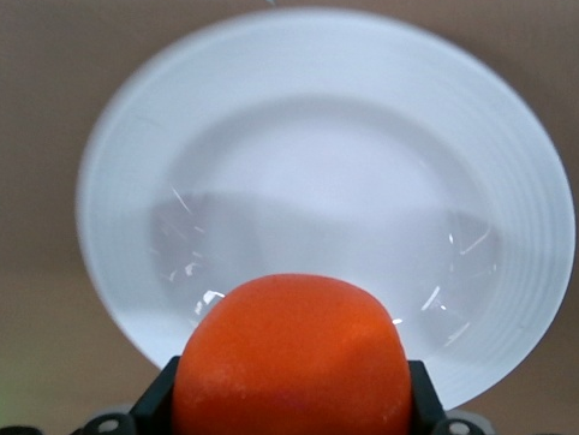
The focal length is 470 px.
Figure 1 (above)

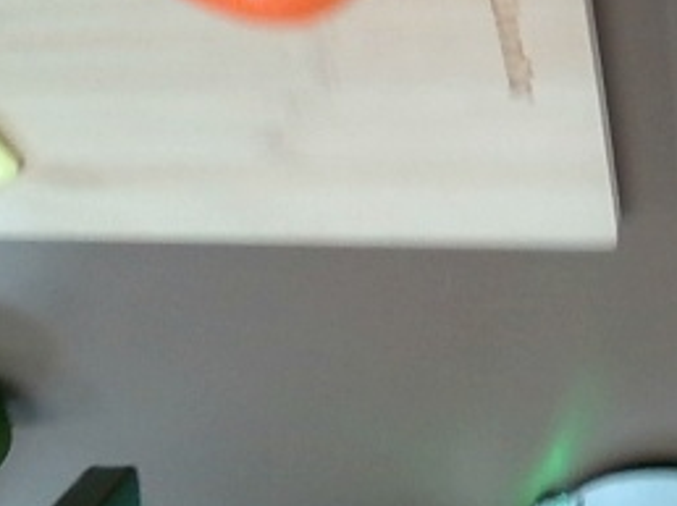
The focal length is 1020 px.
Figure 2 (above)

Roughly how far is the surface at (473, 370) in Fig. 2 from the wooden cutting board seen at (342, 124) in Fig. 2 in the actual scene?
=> Roughly 0.203 metres.
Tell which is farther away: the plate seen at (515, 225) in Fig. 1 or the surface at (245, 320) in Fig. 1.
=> Farther: the plate seen at (515, 225) in Fig. 1
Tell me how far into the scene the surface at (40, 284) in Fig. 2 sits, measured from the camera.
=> It's 0.573 metres away.
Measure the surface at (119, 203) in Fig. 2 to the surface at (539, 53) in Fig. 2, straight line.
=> Close to 0.214 metres.
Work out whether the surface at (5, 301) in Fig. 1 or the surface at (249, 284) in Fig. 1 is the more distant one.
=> The surface at (5, 301) in Fig. 1 lies farther out.
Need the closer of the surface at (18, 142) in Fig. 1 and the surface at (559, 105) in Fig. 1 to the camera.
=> The surface at (559, 105) in Fig. 1, I think.
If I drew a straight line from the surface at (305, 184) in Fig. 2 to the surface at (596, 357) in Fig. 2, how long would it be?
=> Close to 0.182 metres.
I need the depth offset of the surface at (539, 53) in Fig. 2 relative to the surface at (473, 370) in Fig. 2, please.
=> Around -0.208 metres, I think.
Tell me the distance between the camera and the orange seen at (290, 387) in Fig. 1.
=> It's roughly 0.119 metres from the lens.
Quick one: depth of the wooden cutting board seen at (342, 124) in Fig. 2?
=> I'd estimate 0.389 metres.
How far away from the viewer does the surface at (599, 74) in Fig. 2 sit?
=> Roughly 0.339 metres from the viewpoint.
